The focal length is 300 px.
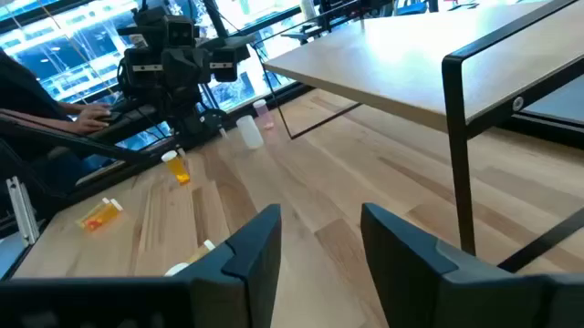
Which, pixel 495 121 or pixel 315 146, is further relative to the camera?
pixel 315 146

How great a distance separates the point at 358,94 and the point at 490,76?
3.45 inches

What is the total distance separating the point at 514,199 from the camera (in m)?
0.28

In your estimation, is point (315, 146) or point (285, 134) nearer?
point (315, 146)

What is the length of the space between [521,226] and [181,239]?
0.39 m

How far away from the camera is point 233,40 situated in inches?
22.53

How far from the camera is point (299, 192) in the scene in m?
0.40

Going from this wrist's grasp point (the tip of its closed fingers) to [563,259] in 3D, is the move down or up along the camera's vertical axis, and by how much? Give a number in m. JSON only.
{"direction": "down", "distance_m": 0.055}

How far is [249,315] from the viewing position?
2.38 inches

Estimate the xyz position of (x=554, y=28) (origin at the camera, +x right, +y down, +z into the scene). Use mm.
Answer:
(186, -98, 212)

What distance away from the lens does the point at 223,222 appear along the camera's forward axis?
0.41 metres

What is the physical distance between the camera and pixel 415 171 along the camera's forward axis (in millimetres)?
359

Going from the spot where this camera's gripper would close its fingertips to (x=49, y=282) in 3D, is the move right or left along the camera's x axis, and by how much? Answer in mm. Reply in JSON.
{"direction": "left", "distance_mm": 40}

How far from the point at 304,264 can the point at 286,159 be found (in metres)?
0.23

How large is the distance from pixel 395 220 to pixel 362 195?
27.1cm

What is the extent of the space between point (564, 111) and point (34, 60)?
153.36 inches

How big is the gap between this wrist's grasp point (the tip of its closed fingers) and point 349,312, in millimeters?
174

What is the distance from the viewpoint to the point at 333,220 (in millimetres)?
336

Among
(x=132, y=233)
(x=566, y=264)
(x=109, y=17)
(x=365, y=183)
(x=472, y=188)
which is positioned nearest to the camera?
(x=566, y=264)

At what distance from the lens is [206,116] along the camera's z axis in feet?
2.39

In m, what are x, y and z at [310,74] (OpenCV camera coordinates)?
(0.014, -0.097, 0.317)

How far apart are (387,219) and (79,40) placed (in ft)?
12.10

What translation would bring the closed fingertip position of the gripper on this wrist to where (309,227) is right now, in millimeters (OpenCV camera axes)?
(3, 54, 231)

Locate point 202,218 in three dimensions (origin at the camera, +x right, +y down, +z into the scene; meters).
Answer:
(-0.141, 0.079, 0.434)

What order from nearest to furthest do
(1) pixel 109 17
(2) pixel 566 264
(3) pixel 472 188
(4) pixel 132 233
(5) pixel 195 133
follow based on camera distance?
(2) pixel 566 264
(3) pixel 472 188
(4) pixel 132 233
(5) pixel 195 133
(1) pixel 109 17

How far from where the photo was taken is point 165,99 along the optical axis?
2.148ft
